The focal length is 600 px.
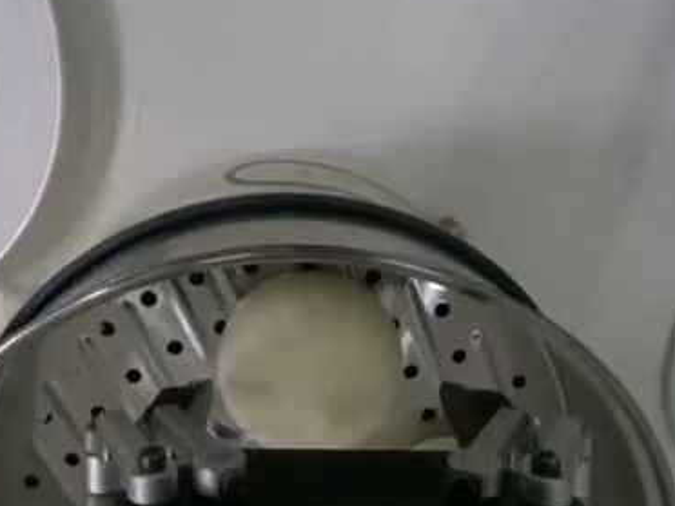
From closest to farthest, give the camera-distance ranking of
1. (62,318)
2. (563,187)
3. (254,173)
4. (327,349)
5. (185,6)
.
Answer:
(62,318) → (327,349) → (185,6) → (254,173) → (563,187)

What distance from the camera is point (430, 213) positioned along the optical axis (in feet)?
1.344

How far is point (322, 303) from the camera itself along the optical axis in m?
0.252

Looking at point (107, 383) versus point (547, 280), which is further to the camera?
point (547, 280)

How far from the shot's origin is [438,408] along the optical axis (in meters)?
0.283

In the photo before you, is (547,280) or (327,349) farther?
(547,280)

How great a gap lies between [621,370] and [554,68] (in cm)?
24.0

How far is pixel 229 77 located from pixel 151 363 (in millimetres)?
190

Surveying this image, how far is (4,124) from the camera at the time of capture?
0.336m

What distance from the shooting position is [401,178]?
399 millimetres

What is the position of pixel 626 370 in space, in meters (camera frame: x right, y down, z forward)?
(0.224, 0.092, 0.475)

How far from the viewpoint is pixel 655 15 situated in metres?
0.392

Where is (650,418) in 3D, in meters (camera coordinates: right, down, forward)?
(0.252, 0.133, 0.494)

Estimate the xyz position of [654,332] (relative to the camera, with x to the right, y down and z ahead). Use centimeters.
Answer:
(24.1, 6.1, 46.8)

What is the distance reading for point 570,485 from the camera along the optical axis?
6.14 inches

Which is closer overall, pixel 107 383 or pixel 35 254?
pixel 107 383

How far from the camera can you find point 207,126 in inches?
14.53

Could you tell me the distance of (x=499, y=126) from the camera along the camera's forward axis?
0.399m

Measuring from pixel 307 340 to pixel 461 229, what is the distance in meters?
0.203

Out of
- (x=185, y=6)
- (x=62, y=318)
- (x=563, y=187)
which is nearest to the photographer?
(x=62, y=318)

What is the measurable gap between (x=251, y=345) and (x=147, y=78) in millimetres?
198

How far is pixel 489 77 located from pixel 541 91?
3.8cm

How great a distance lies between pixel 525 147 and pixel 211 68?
0.697ft
